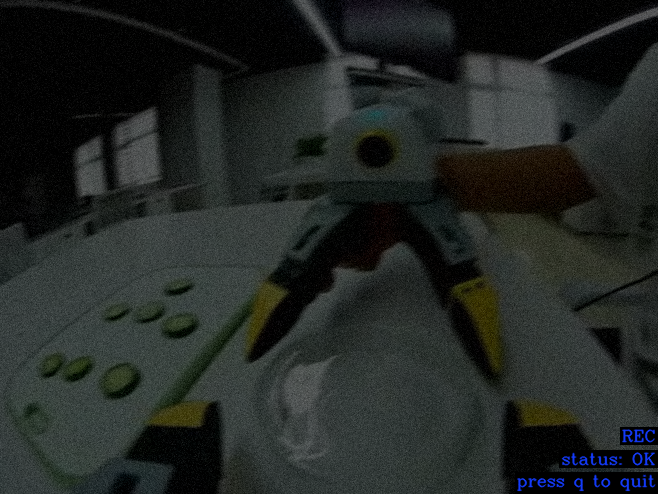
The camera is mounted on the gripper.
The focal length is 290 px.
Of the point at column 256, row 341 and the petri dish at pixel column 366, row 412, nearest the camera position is the petri dish at pixel column 366, row 412.
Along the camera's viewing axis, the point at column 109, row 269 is 391 millimeters out.
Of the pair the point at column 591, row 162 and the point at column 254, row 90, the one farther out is the point at column 254, row 90.
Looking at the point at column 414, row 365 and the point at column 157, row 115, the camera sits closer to the point at column 414, row 365.
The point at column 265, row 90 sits 4485 millimeters from the camera.
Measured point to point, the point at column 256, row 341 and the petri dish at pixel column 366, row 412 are 71 millimeters apart.
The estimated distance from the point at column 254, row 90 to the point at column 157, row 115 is 1729 millimeters.
